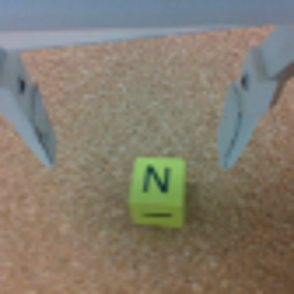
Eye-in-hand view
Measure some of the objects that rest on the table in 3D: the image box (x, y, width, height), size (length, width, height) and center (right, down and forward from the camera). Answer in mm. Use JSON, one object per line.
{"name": "yellow-green letter cube", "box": [130, 158, 56, 70], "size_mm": [37, 36, 34], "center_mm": [9, 32, 255]}

